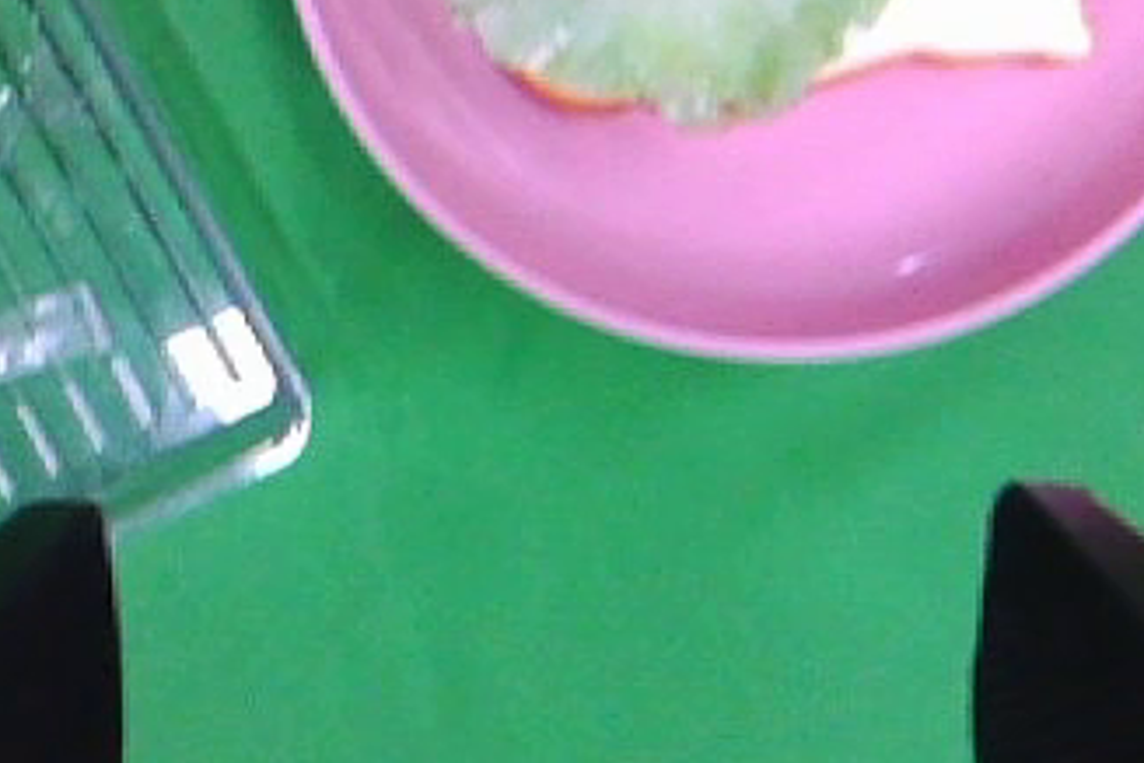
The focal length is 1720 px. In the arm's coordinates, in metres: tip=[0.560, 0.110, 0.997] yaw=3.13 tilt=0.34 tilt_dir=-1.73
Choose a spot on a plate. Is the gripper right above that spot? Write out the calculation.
Plate: at (911, 204)
Spot straight below the gripper: (454, 276)
Error right in the picture ≈ 0.101 m
Error up in the picture ≈ 0.017 m
Picture right, in the arm's axes = (cos(yaw), sin(yaw)) = (cos(3.13), sin(3.13)) = (-1.000, 0.012)
Picture up, in the arm's axes = (-sin(yaw), cos(yaw)) = (-0.012, -1.000)
Move = error right × picture right + error up × picture up = 0.101 × (-1.000, 0.012) + 0.017 × (-0.012, -1.000) = (-0.101, -0.016) m
Goal = tip + move = (0.560, 0.110) + (-0.101, -0.016) = (0.459, 0.094) m
Distance to move = √((-0.101)² + (-0.016)²) = 0.102 m
Lined up (within 0.02 m)? 0.102 ≥ 0.02, so no
